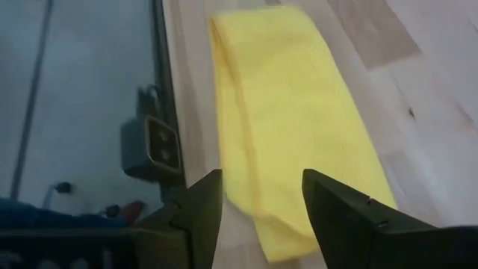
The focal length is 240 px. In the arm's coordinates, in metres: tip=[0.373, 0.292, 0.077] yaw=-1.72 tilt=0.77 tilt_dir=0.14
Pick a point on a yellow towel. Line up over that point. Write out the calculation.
Yellow towel: at (291, 127)
Spot straight below the gripper: (281, 198)
Error right in the image ≈ 0.012 m
Error up in the image ≈ 0.055 m
Image right, in the arm's axes = (cos(yaw), sin(yaw)) = (cos(-1.72), sin(-1.72)) = (-0.149, -0.989)
Image up, in the arm's axes = (-sin(yaw), cos(yaw)) = (0.989, -0.149)
Move = error right × image right + error up × image up = 0.012 × (-0.149, -0.989) + 0.055 × (0.989, -0.149) = (0.053, -0.020) m
Goal = tip + move = (0.373, 0.292) + (0.053, -0.020) = (0.426, 0.272) m
Distance to move = √(0.053² + (-0.020)²) = 0.057 m
Lined up before moving (within 0.02 m)? 0.057 ≥ 0.02, so no
